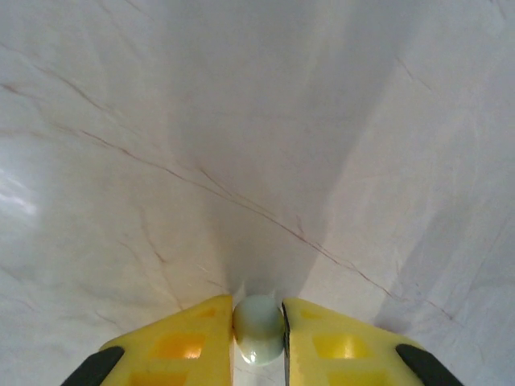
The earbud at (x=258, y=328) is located 1.0 centimetres from the end effector's fingertips.
